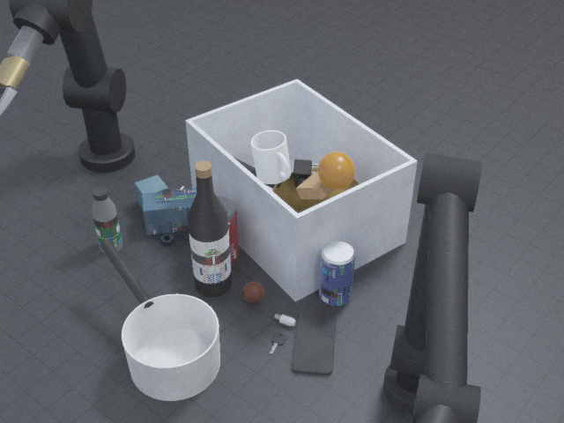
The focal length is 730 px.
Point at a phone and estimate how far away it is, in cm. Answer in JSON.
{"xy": [315, 342], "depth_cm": 137.9}
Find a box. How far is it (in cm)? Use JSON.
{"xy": [167, 211], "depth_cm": 158.9}
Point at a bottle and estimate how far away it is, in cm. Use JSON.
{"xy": [209, 237], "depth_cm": 137.5}
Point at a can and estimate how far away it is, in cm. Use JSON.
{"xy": [337, 273], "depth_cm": 139.7}
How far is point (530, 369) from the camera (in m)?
1.341
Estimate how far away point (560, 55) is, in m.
2.260
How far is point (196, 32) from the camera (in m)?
2.379
